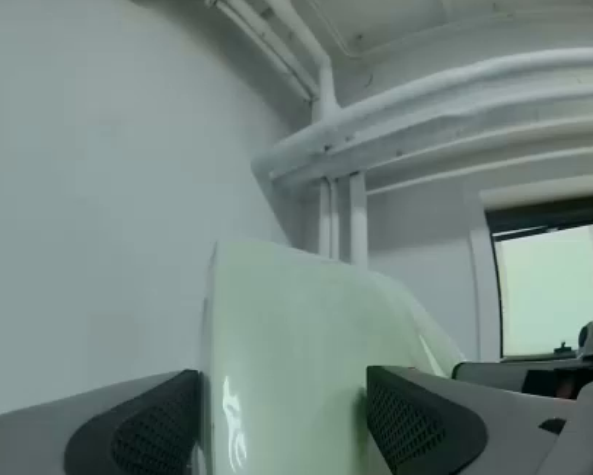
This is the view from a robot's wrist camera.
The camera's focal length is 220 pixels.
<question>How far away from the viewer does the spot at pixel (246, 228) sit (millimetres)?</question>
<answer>1163 millimetres</answer>
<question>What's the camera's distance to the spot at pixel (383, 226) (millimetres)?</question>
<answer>1256 millimetres</answer>
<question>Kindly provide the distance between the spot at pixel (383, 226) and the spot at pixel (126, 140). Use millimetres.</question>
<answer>1339 millimetres</answer>
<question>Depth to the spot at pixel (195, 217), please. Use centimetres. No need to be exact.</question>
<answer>92 centimetres</answer>
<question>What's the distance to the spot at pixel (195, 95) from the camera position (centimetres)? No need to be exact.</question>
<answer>103 centimetres</answer>
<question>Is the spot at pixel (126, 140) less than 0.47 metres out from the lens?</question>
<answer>nope</answer>
